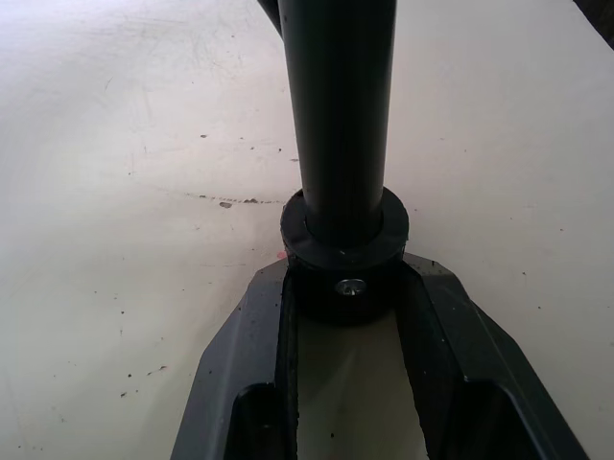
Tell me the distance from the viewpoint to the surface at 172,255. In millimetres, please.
112mm
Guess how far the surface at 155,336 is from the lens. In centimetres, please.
9.7cm
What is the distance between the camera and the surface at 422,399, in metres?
0.071m
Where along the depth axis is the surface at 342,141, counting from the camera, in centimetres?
6.3cm
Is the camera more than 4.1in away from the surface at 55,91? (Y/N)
Y
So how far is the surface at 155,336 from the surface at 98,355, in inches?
0.6in
